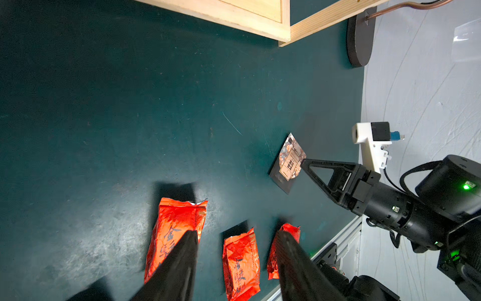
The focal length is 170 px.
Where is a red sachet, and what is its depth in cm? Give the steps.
Position in the image: (239, 254)
Endpoints: (223, 267), (259, 263)
Span in the image = sqrt((259 - 223)^2 + (267 - 263)^2) = 36 px
Physical span ≈ 5.6 cm
Distance = focal length * physical span / span in the image = 170 * 5.6 / 36 = 26.4 cm
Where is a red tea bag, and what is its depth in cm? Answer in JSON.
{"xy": [273, 273], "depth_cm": 29.7}
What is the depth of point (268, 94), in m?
0.275
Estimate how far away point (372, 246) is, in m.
0.584
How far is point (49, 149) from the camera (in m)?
0.137
